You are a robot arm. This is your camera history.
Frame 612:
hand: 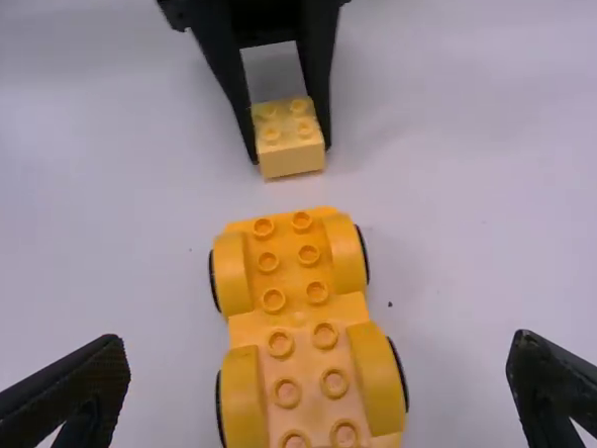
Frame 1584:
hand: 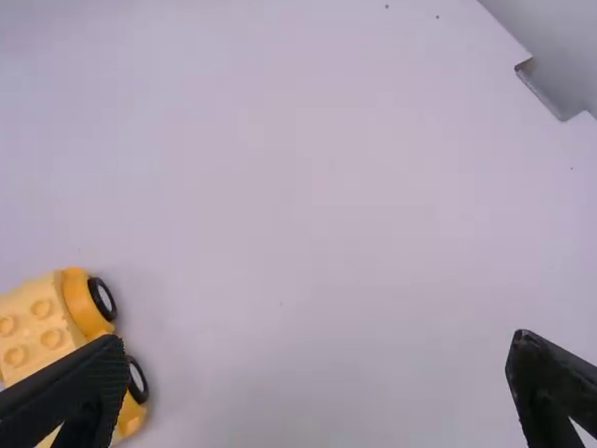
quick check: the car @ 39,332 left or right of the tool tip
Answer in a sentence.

From the hand's current position, the car @ 39,332 is to the left.

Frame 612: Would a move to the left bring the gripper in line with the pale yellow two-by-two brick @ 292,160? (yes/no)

Yes

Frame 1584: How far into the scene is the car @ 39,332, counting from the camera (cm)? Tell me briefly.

The car @ 39,332 is at a depth of 19.2 cm.

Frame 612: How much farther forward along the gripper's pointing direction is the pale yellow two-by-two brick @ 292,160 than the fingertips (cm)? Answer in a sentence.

In the gripper's forward direction, the gap from the tips to the pale yellow two-by-two brick @ 292,160 measures 11.8 cm.

